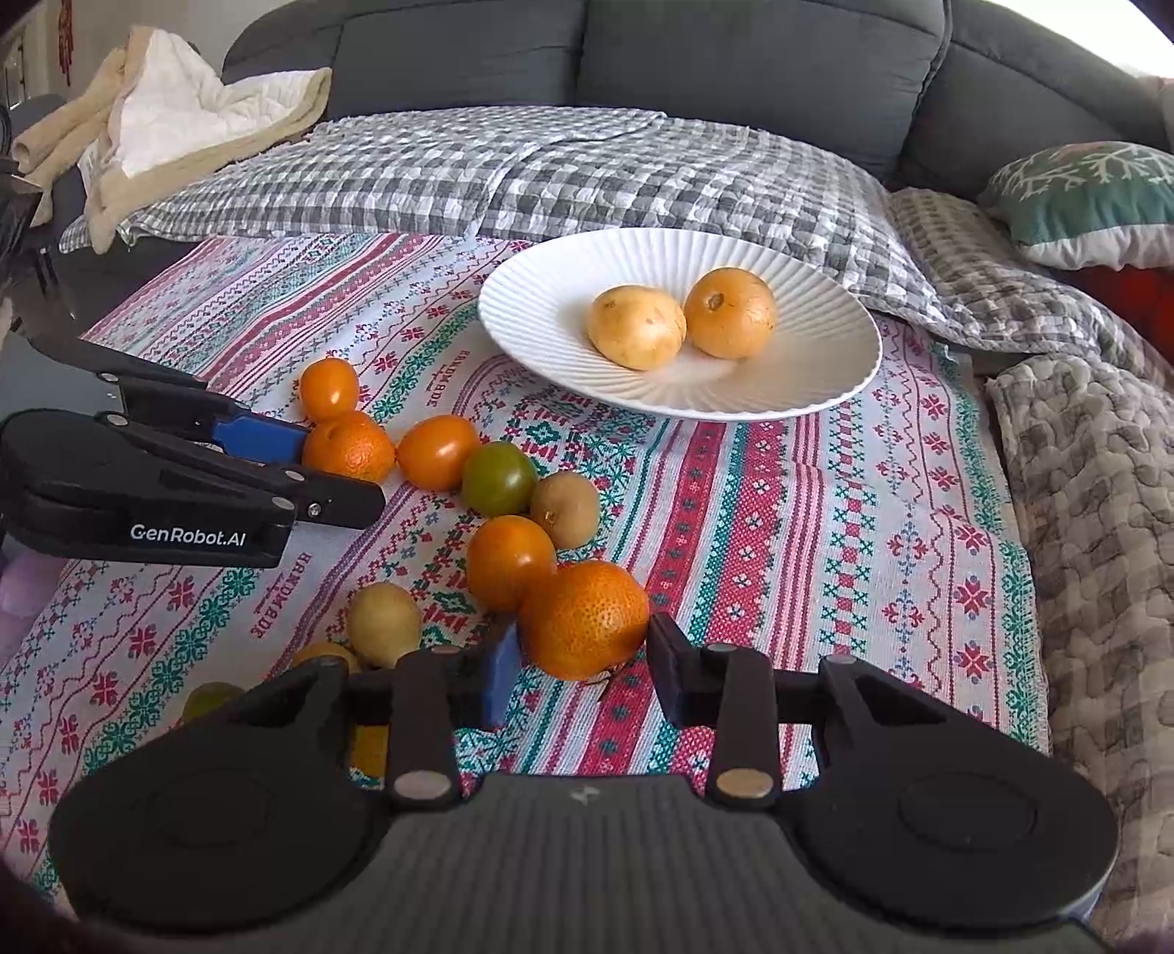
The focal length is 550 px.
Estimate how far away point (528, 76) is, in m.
0.753
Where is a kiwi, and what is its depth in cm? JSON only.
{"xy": [564, 505], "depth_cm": 19.8}
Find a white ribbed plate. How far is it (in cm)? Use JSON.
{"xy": [821, 356], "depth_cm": 25.7}
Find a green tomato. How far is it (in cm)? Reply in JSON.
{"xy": [499, 481], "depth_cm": 20.7}
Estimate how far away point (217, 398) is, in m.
0.172
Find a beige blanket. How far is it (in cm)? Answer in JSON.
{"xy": [197, 133], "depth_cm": 76.7}
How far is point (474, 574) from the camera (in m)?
0.176
